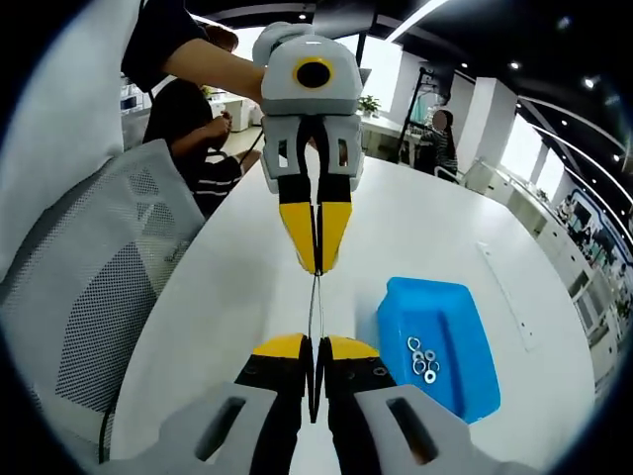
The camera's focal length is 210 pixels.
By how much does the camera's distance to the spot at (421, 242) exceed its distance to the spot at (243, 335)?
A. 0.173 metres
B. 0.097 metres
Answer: A.
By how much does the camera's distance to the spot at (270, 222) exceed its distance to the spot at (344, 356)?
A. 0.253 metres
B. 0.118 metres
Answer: A.
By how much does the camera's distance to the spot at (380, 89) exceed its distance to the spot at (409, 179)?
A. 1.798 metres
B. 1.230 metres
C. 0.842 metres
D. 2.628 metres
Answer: D.
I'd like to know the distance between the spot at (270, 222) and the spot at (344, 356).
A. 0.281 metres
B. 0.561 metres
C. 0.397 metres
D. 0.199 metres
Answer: A.
